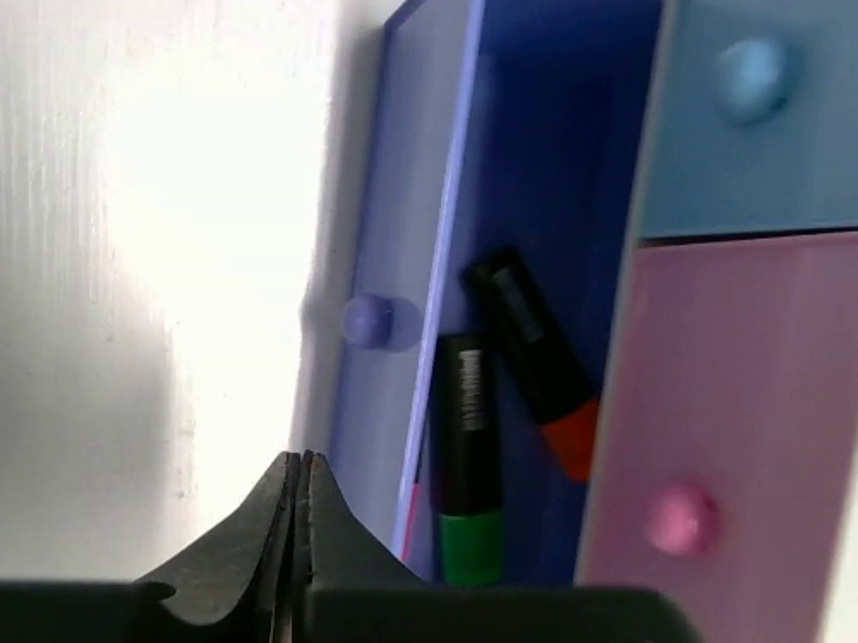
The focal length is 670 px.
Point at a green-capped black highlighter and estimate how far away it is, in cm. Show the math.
Position in the image: (471, 472)
Edge pixels: (429, 461), (497, 459)
Size in the image = √((497 - 429)² + (461 - 459)²) = 68 px
Physical size ≈ 2.8 cm
Distance from the camera = focal length × physical size / size in the image = 670 × 2.8 / 68 = 27.6 cm
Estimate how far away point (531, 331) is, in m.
0.270
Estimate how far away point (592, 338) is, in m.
0.290
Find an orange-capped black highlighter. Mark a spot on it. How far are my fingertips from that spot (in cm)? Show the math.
Where the fingertips would meet: at (301, 471), depth ≈ 14.9 cm
Orange-capped black highlighter: at (536, 360), depth ≈ 27.1 cm
Forward = object depth - fingertip depth = 27.1 - 14.9 = 12.2 cm
Right of the fingertips ≈ 9.0 cm
Down from the fingertips ≈ -3.1 cm
Total distance = √(forward² + right² + down²) = √(12.2² + 9.0² + (-3.1)²) = 15.5 cm
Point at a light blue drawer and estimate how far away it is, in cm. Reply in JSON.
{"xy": [767, 95], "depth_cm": 16.0}
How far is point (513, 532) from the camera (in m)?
0.295
